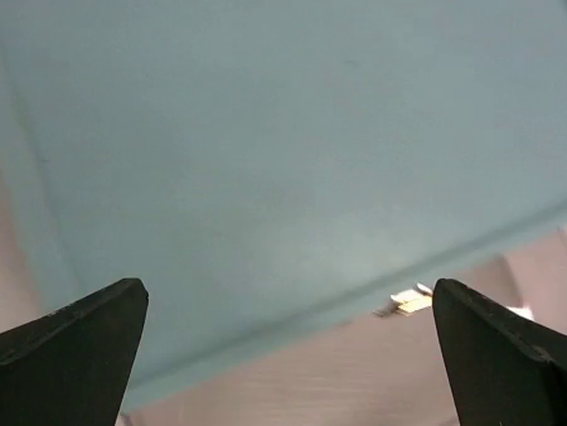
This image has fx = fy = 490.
### i need the depth for the point at x=20, y=52
210 millimeters

### How far is the point at x=333, y=368 from me, looking through this camera?
366 millimeters

### What's the depth to the point at x=14, y=151?
200 millimeters

### distance camera the point at x=209, y=212
211 millimeters

### Find the distance between the point at x=20, y=52 and the point at x=115, y=91.
39 millimeters

### I want to know how far the point at x=115, y=91 is from the camera.
215 millimeters

### What's the depth of the point at x=202, y=310 in this frame?
202 millimeters

